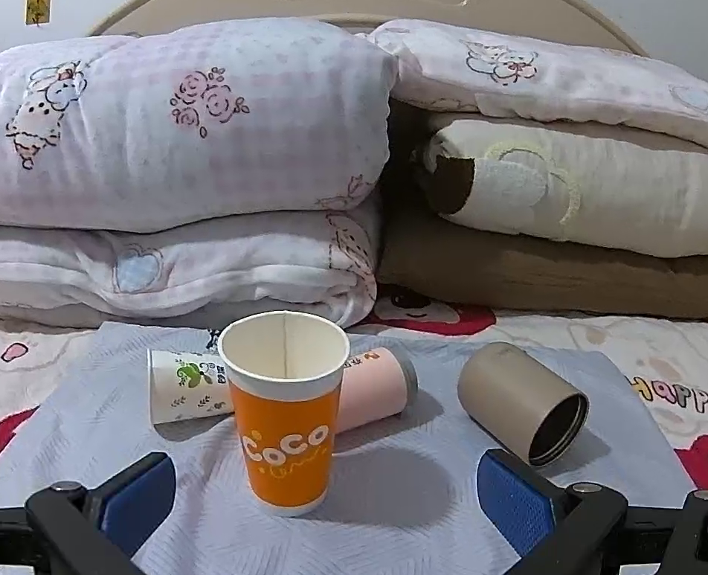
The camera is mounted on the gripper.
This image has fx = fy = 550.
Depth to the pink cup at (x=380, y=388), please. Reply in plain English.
The pink cup at (x=380, y=388) lies at roughly 475 millimeters from the camera.
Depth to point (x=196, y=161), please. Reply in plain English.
Point (x=196, y=161) lies at roughly 562 millimeters from the camera.
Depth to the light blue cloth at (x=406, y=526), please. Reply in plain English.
The light blue cloth at (x=406, y=526) lies at roughly 388 millimeters from the camera.
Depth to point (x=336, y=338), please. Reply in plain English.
Point (x=336, y=338) lies at roughly 359 millimeters from the camera.
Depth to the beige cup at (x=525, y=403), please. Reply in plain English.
The beige cup at (x=525, y=403) lies at roughly 436 millimeters from the camera.
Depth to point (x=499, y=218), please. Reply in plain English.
Point (x=499, y=218) lies at roughly 700 millimeters from the camera.
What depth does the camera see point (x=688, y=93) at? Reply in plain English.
Point (x=688, y=93) lies at roughly 659 millimeters from the camera.
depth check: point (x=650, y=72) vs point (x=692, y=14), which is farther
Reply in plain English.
For point (x=650, y=72) versus point (x=692, y=14), the deeper object is point (x=692, y=14).
